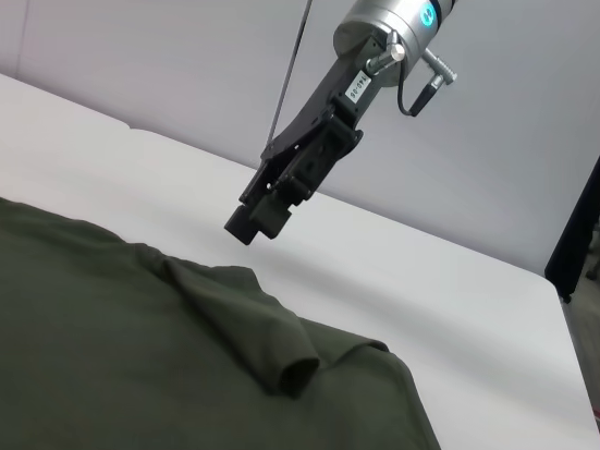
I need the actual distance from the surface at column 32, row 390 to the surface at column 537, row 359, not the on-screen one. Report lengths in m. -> About 0.434 m.
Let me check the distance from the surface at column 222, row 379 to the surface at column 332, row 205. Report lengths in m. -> About 0.438 m.
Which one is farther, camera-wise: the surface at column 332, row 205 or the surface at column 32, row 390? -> The surface at column 332, row 205.
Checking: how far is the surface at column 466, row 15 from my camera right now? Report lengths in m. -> About 0.777 m.
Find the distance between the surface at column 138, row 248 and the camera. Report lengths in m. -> About 0.551 m.
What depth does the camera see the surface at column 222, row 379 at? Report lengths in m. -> About 0.430 m.
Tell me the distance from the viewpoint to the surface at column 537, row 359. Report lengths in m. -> About 0.608 m.
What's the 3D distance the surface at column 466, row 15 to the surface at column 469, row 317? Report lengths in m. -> About 0.359 m.
